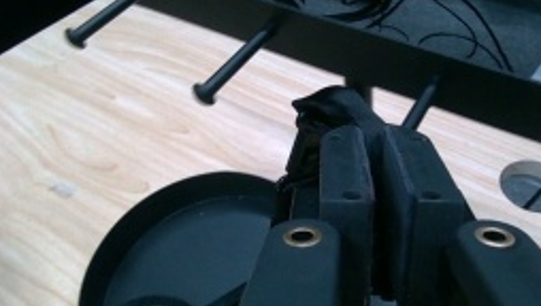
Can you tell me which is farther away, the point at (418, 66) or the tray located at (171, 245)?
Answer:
It's the tray located at (171, 245).
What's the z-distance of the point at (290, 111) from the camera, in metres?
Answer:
Looks like 0.419 metres.
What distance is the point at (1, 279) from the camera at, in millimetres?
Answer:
Roughly 351 millimetres from the viewpoint.
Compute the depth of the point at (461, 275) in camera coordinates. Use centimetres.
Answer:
Approximately 6.6 centimetres.
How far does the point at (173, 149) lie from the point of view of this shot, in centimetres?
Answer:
It's roughly 40.9 centimetres from the lens.
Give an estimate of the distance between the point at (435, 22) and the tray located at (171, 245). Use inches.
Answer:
roughly 56.9 inches
